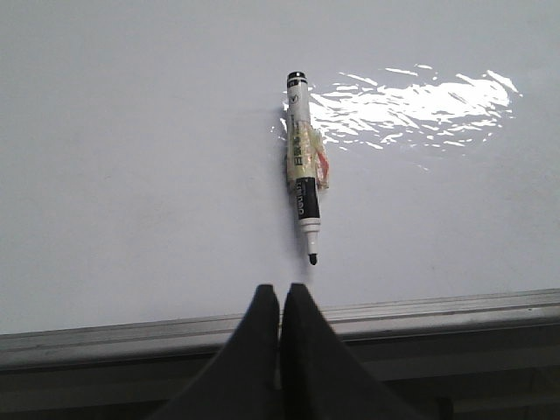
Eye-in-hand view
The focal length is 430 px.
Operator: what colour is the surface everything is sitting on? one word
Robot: White
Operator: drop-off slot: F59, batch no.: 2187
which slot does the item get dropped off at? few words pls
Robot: Slot F59
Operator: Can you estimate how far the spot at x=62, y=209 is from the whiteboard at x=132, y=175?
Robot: Close to 0.051 meters.
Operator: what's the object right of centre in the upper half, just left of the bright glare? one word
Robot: Marker
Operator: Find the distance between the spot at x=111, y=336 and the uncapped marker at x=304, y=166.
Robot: 0.163 meters or so.
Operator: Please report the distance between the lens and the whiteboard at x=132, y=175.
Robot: I'd estimate 0.308 meters.
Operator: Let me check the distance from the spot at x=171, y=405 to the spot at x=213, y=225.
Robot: Just about 0.237 meters.
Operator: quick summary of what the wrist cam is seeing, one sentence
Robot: A black and white marker lies on a glossy white surface with a metal edge, with a small crinkly wrapped item tucked under it and the dark gripper at the bottom.
